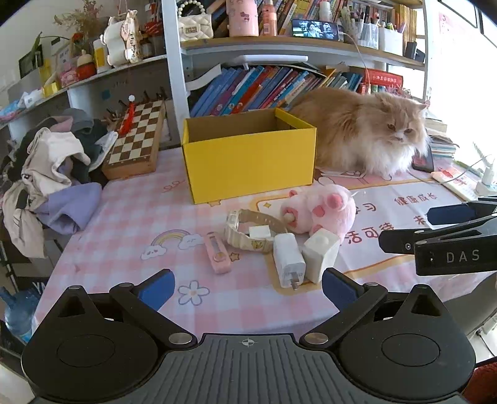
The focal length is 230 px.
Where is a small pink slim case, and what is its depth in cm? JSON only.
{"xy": [217, 252], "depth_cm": 29.8}
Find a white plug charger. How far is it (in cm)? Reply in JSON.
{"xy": [287, 259], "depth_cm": 24.5}
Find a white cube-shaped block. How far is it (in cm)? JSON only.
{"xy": [320, 253], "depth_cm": 23.8}
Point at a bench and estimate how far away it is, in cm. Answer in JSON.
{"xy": [124, 217], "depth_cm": 39.8}
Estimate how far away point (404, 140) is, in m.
0.388
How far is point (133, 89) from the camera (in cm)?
78.0
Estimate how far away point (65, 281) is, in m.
0.270
